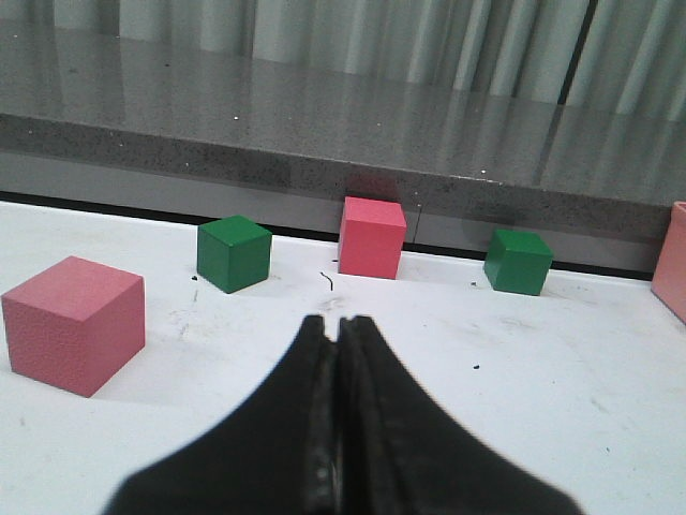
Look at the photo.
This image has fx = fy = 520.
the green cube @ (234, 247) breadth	6.3 centimetres
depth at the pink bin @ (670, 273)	55.1 centimetres
